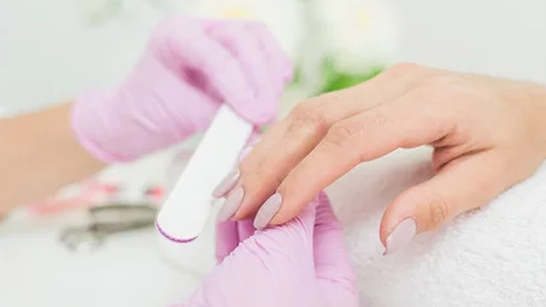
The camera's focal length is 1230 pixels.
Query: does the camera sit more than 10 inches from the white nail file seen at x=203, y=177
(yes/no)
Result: Yes.
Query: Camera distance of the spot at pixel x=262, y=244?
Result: 19.6 inches.
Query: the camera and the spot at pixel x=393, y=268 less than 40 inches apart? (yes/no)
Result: Yes.
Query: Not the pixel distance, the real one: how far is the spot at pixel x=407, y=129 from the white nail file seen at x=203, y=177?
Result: 3.9 inches.
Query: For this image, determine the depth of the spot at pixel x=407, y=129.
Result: 19.9 inches.
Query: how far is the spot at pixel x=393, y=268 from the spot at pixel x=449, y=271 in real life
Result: 1.2 inches.
